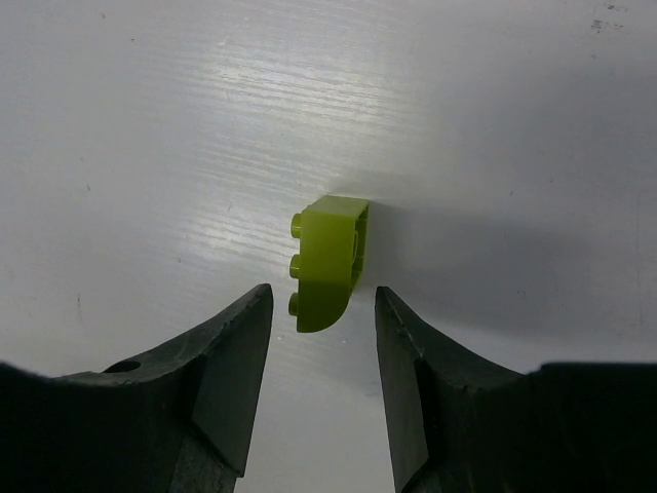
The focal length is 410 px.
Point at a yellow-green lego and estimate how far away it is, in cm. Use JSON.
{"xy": [330, 228], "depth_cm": 13.3}
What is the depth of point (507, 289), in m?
0.16
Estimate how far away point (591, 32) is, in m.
0.13
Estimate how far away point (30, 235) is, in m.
0.21
